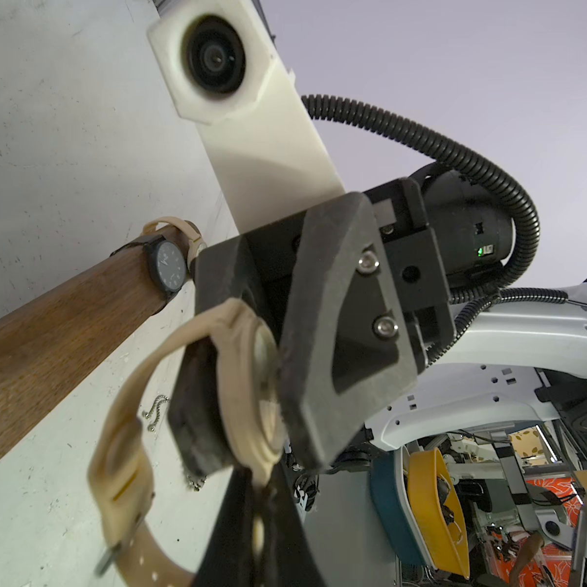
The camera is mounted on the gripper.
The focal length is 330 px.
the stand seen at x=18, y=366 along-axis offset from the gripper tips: 6.4 centimetres
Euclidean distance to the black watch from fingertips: 20.2 centimetres
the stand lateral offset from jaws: left 11.8 centimetres
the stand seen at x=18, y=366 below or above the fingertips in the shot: above
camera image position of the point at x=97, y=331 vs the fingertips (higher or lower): higher
